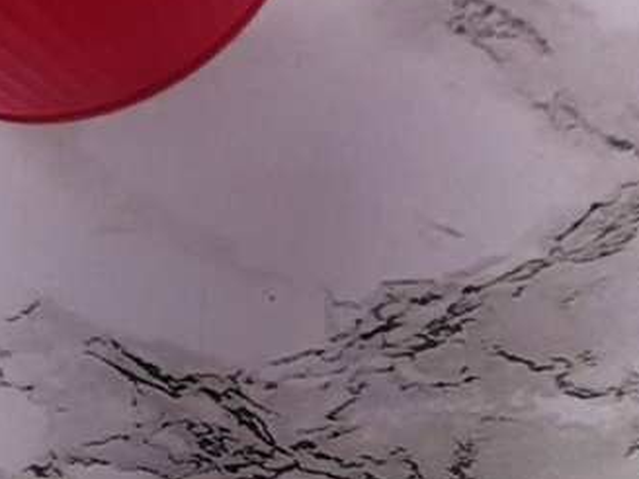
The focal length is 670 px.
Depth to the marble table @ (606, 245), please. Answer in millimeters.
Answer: 130
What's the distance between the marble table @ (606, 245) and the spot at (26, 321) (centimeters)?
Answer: 11.9
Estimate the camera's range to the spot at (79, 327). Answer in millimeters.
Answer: 127
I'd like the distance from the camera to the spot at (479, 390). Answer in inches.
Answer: 5.0
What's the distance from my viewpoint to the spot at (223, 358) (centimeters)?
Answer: 12.7
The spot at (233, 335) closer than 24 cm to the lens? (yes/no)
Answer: Yes.
